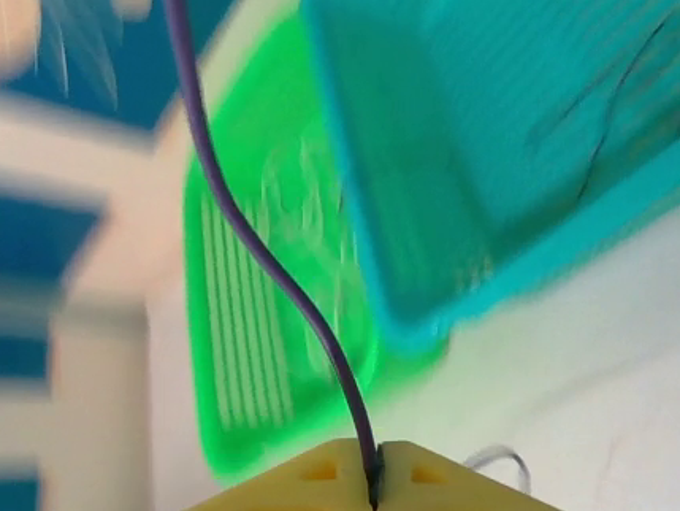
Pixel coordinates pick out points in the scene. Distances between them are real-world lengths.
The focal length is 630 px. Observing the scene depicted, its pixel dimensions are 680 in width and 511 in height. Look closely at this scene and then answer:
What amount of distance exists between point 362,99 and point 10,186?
48.8cm

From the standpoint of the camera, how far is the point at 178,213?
832 mm

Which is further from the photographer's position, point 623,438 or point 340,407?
point 340,407

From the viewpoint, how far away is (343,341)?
552mm

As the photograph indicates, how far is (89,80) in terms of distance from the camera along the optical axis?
0.625 m

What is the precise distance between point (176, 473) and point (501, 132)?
0.611m

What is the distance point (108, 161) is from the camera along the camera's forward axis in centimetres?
73.0

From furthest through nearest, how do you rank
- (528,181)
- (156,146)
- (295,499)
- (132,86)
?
1. (156,146)
2. (132,86)
3. (528,181)
4. (295,499)

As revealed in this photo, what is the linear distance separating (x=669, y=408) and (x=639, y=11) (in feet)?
0.770

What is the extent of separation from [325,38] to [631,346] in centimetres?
31.9

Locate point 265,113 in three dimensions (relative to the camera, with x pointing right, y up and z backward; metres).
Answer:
(-0.076, 0.147, -0.647)

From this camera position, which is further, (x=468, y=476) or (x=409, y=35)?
(x=409, y=35)

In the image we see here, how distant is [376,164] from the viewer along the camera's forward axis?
1.403 feet

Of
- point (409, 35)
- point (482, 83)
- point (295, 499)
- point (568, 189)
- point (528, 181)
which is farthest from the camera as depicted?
point (409, 35)

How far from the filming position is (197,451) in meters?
0.768

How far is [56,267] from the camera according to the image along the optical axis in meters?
0.899

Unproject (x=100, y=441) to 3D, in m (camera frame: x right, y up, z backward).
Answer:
(-0.349, -0.272, -0.926)

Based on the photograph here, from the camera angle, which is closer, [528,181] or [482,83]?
[528,181]

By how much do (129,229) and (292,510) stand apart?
825 millimetres

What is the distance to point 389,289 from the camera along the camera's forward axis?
14.52 inches

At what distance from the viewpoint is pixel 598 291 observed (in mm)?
364

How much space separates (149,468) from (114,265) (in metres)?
0.307

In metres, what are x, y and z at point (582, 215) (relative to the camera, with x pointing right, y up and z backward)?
(0.104, 0.017, -0.261)
